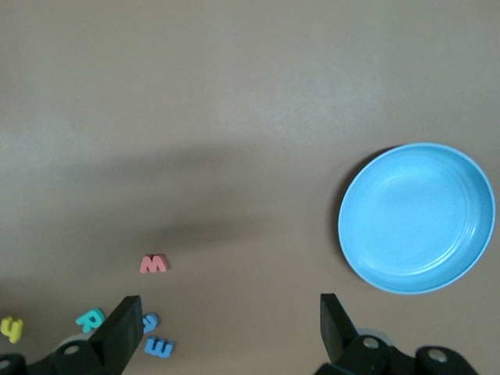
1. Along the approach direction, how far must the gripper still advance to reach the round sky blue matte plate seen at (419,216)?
Approximately 23.7cm.
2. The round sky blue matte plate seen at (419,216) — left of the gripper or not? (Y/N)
N.
